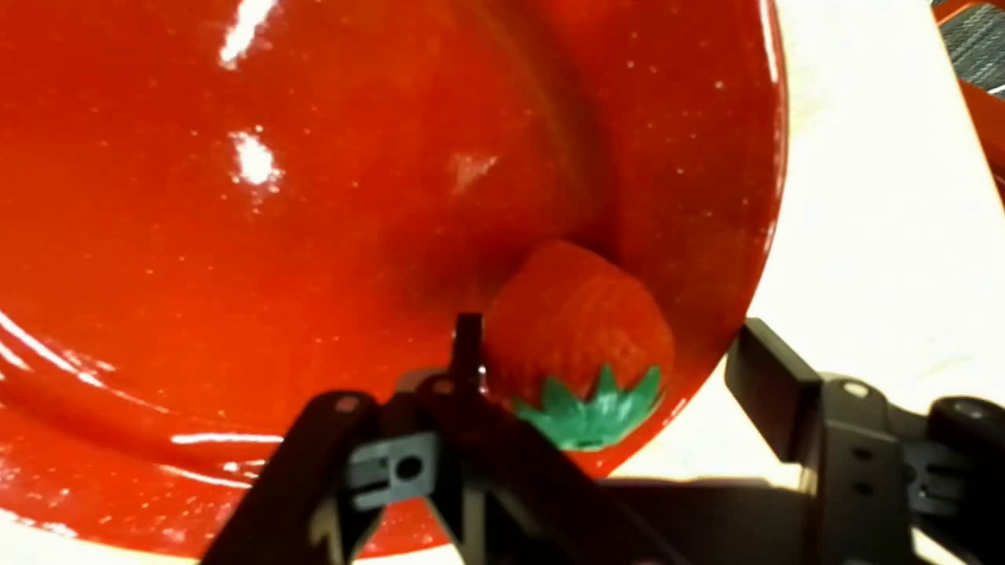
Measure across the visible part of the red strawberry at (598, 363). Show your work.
Actual size ≈ 4.6 cm
Edges: (502, 289), (656, 409)
Apparent size = √((656 − 502)² + (409 − 289)²) = 195 px
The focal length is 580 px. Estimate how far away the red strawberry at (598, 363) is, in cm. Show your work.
Depth = focal length × actual size ÷ apparent size = 580 × 4.6 ÷ 195 = 13.7 cm
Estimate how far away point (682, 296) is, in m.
0.151
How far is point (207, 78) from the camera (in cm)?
12.5
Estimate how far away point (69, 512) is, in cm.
17.8
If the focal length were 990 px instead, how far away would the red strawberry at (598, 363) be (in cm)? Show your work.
Depth = focal length × actual size ÷ apparent size = 990 × 4.6 ÷ 195 = 23.4 cm
